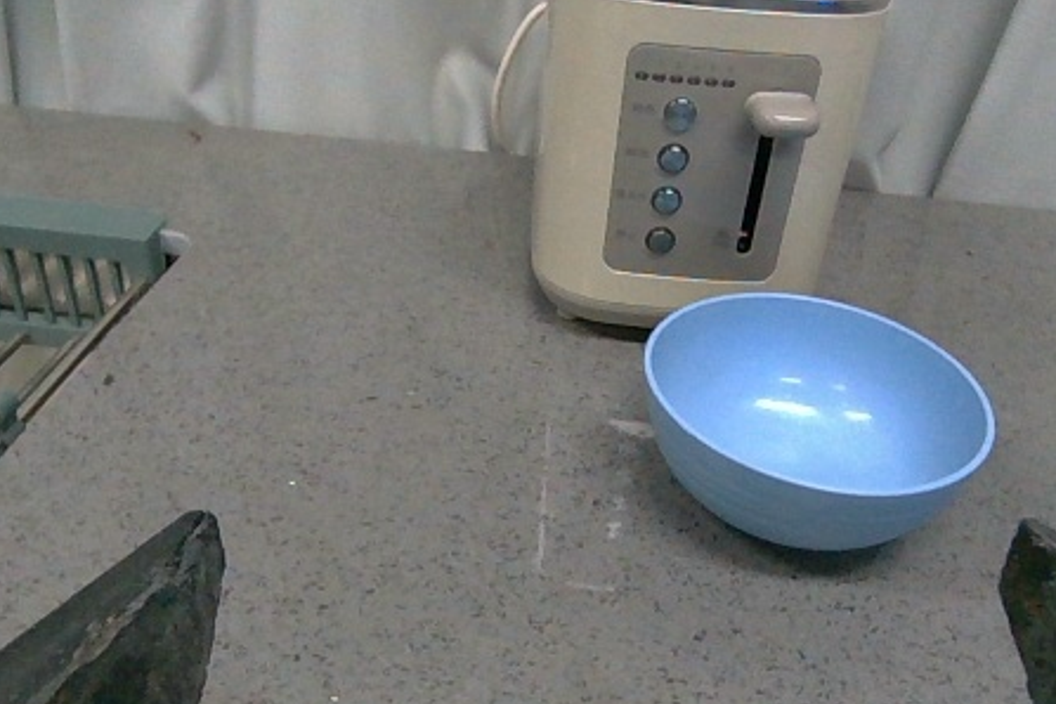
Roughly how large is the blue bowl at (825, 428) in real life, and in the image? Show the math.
Real size ≈ 13.2 cm
Edge pixels: (653, 421), (993, 421)
Size in pixels = 993 − 653 = 340 px
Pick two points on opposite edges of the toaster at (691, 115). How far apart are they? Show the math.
Real size ≈ 14.3 cm
Edge pixels: (545, 104), (854, 129)
Size in pixels = √((854 − 545)² + (129 − 104)²) = 310 px
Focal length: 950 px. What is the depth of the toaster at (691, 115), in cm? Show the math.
Distance from the camera = focal length × real size ÷ size in pixels = 950 × 14.3 ÷ 310 = 43.8 cm
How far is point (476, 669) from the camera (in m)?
0.32
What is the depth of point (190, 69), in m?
0.72
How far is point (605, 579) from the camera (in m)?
0.36
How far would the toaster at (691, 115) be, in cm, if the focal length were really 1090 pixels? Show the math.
Distance from the camera = focal length × real size ÷ size in pixels = 1090 × 14.3 ÷ 310 = 50.3 cm
